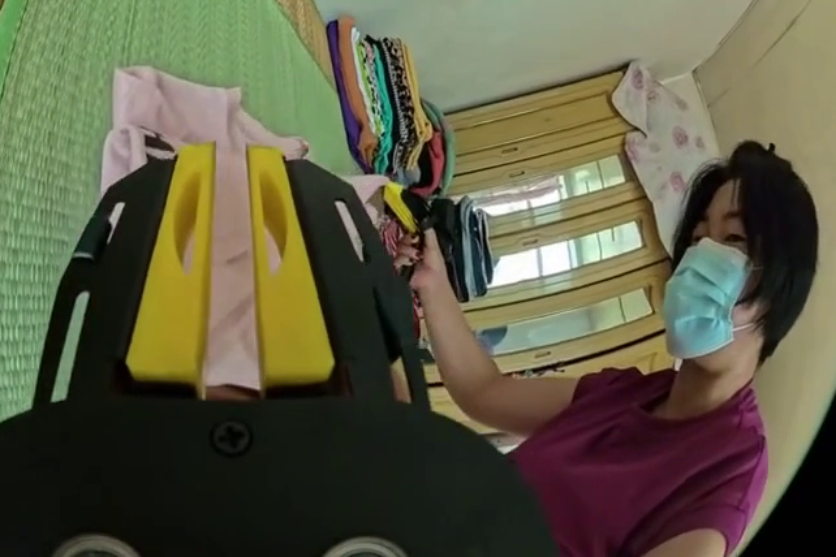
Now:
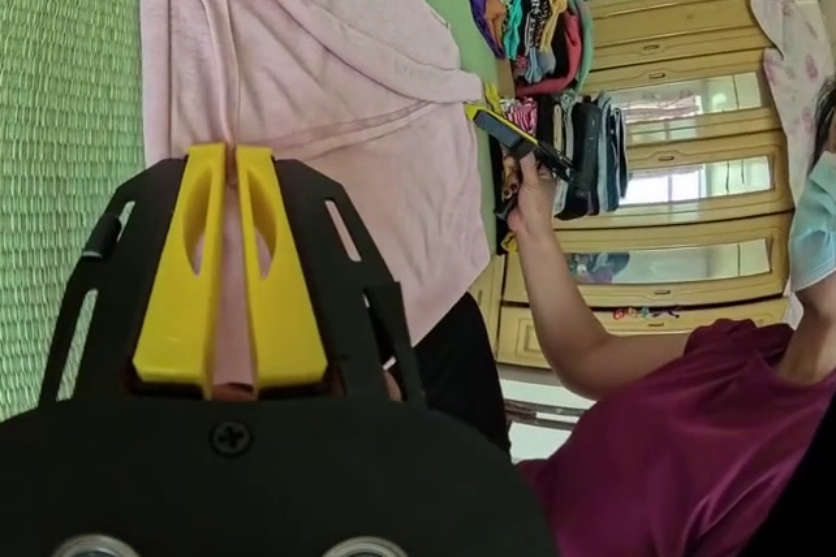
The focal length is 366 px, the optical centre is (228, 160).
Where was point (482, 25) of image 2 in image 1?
[356, 153]
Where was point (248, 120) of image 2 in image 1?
hidden
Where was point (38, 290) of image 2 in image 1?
hidden
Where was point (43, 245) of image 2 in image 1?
hidden
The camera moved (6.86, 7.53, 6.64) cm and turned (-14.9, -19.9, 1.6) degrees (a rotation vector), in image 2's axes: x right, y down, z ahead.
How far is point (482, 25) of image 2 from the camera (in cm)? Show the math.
Match in image 1: (356, 153)
Lens distortion: too large to triangulate
Depth by eye: about 94.5 cm
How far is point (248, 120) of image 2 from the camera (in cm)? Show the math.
Match in image 1: hidden, so can't triangulate
Depth by eye: about 27.3 cm
